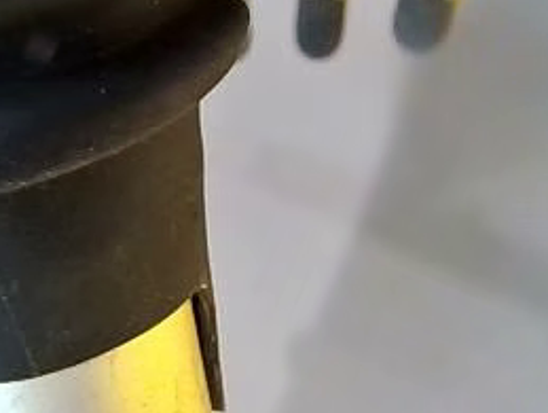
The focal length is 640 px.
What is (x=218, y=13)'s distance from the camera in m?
0.074

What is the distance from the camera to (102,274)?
3.10 inches

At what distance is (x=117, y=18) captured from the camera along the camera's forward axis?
6.1cm

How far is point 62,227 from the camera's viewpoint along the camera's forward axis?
0.239 ft

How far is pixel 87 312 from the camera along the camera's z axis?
8.0 centimetres

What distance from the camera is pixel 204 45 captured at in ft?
0.233

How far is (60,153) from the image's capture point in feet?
0.202

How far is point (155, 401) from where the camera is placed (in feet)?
0.304
